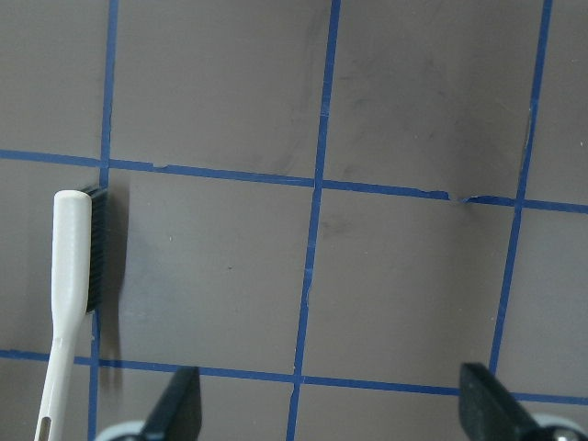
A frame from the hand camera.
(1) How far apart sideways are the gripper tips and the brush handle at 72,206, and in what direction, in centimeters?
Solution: left: 24.1
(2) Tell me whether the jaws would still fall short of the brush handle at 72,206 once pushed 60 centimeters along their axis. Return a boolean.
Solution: False
